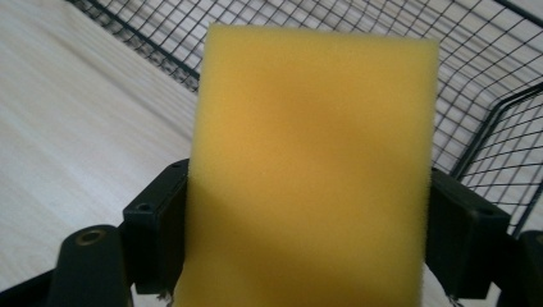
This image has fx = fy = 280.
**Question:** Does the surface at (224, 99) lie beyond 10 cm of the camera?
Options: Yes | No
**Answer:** No

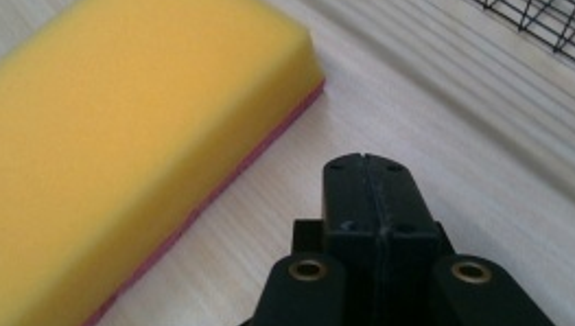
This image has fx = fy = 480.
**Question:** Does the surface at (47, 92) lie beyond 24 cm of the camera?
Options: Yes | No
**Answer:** No

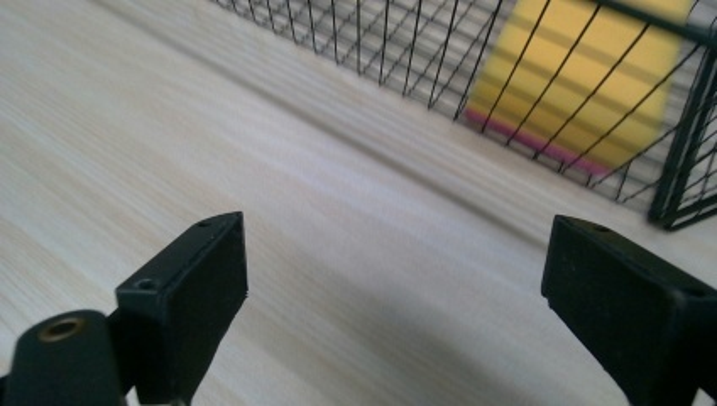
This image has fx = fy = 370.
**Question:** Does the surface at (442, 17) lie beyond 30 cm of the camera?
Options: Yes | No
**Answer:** No

